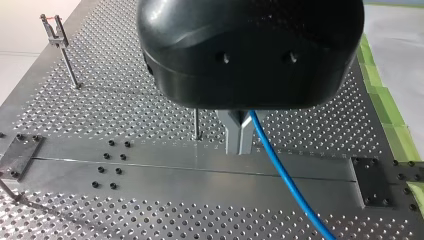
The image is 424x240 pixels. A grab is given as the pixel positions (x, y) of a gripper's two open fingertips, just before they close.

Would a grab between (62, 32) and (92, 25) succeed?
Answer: No

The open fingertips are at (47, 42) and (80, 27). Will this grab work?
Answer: No

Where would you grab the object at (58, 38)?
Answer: [[39, 33], [69, 27]]

